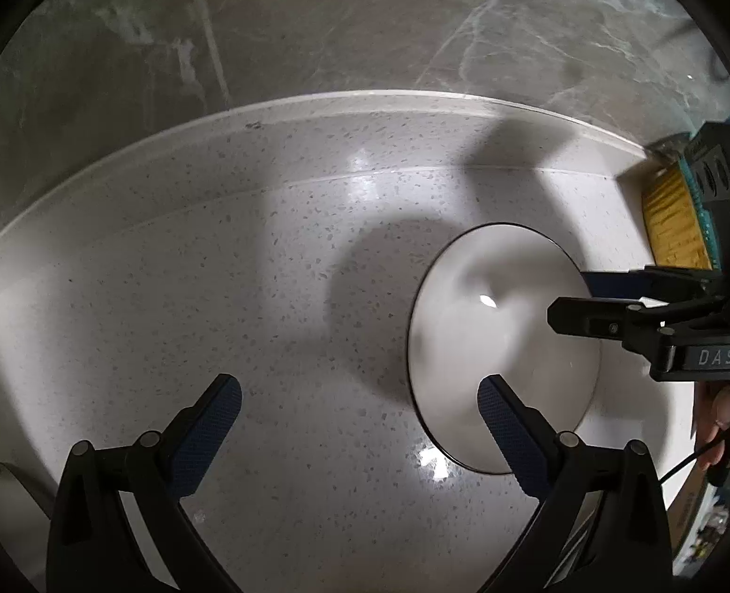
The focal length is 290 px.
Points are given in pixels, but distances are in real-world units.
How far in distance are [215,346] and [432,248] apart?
199 mm

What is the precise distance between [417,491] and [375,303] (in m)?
0.165

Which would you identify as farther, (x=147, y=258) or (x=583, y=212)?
(x=583, y=212)

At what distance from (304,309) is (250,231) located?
0.083 metres

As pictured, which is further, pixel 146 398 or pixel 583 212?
pixel 583 212

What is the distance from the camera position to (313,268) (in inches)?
9.03

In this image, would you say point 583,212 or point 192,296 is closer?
point 192,296

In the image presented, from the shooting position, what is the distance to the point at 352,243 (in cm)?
23.7

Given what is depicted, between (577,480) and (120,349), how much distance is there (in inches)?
12.28

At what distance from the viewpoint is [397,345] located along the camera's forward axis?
0.225 meters

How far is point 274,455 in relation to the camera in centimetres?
19.4

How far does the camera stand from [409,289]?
235 mm

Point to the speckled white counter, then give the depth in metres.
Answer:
(275, 323), 0.217 metres

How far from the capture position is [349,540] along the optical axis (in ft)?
0.602

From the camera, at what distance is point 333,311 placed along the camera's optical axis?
224mm

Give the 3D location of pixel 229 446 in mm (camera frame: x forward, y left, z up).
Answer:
(190, 108, -120)

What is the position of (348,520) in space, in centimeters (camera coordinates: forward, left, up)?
(18.9, 1.3, -18.7)

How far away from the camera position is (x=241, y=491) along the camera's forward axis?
182 mm
